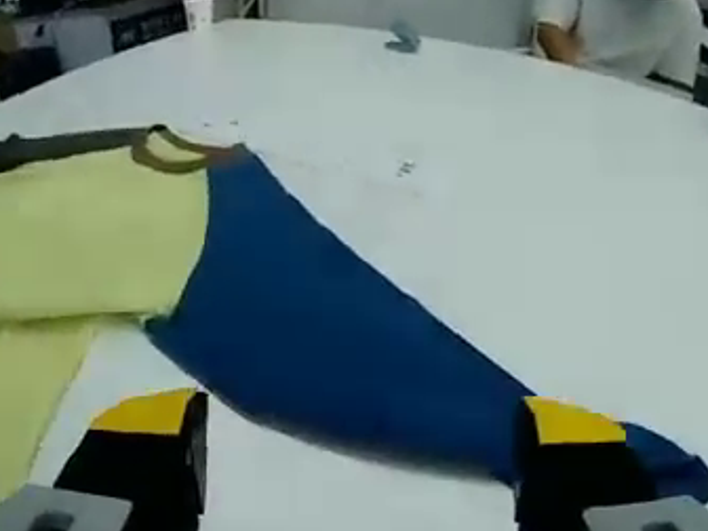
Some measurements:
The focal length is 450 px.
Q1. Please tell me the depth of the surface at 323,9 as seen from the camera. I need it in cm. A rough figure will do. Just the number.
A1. 229

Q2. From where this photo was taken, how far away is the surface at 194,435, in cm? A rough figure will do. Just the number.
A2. 9

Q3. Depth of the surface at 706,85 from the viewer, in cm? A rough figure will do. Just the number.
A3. 132

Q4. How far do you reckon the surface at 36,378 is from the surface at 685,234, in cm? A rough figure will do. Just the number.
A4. 50

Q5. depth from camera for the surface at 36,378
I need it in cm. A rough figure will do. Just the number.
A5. 20

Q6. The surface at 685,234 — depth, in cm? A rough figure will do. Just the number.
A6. 33

